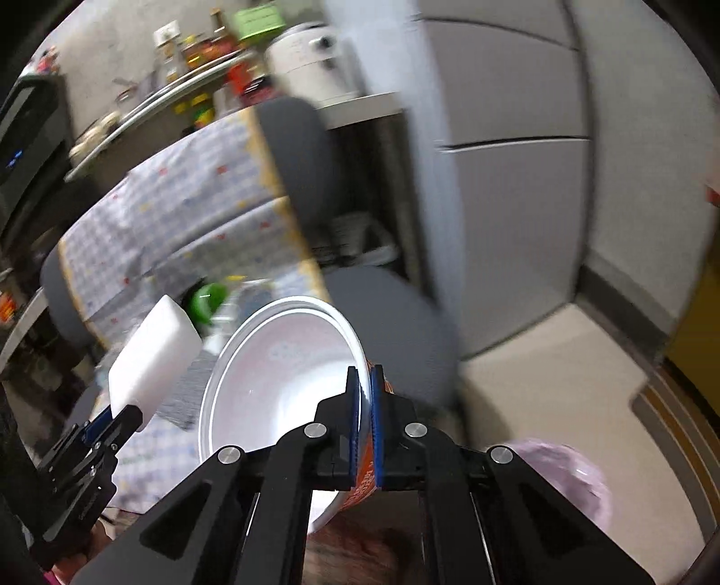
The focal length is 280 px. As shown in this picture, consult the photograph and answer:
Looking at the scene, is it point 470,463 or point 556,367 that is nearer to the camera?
point 470,463

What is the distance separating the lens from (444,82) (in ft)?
1.143

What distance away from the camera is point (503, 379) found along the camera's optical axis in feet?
2.360

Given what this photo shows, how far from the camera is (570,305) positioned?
2.727 feet

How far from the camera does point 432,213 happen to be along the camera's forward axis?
631 millimetres

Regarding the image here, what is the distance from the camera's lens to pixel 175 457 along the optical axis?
0.240 meters

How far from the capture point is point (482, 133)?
42.0 cm

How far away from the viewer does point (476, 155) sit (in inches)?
17.43

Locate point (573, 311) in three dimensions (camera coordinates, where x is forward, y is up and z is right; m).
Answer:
(0.804, -0.018, 0.776)

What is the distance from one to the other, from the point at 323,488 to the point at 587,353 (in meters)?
0.956

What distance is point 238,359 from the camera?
0.185m

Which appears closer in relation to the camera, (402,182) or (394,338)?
(394,338)

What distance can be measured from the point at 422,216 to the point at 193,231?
0.546m

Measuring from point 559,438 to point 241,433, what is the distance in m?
0.739

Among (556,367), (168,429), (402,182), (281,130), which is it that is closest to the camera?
(168,429)

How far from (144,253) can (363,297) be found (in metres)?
0.433

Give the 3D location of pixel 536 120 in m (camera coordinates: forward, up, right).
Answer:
(0.417, 0.411, 0.382)

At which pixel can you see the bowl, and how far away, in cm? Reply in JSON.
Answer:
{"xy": [279, 373], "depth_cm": 18.7}
